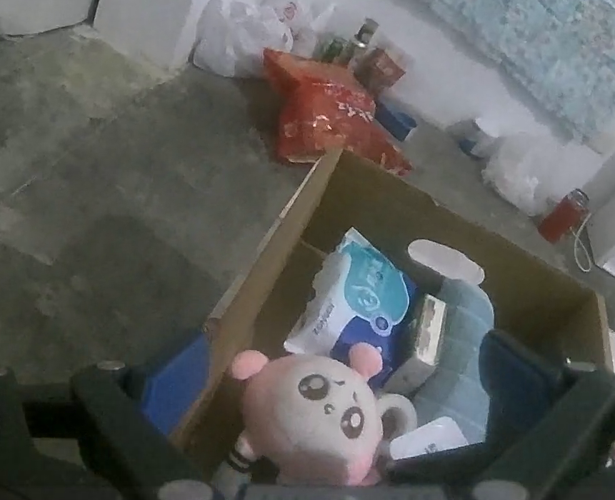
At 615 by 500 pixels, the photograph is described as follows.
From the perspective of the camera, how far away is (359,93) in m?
1.41

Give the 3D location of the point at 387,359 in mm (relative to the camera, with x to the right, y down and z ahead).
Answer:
(61, 85, 406)

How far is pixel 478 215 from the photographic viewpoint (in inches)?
59.98

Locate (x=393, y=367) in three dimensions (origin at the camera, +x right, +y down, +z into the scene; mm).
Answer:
(68, 94, 415)

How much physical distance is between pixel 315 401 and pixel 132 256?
0.69m

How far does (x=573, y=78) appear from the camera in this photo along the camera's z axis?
153.1 centimetres

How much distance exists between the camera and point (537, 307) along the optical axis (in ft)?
1.56

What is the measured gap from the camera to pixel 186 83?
4.451ft

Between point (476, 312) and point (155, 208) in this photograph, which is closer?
point (476, 312)

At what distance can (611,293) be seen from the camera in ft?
5.06

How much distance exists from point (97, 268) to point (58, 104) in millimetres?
469

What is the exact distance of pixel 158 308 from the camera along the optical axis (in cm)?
88.6

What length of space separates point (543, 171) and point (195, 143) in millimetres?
1178

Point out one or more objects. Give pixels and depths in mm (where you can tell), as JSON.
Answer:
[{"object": "pink plush toy", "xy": [315, 416], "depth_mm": 314}, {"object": "blue-and-white tissue pack", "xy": [361, 298], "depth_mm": 421}, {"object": "red bag", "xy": [332, 112], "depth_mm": 1286}, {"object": "cardboard box", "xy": [267, 256]}]

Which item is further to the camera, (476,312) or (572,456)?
(476,312)

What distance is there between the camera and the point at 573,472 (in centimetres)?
6.6

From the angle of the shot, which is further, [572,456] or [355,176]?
[355,176]

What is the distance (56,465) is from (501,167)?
5.766 ft
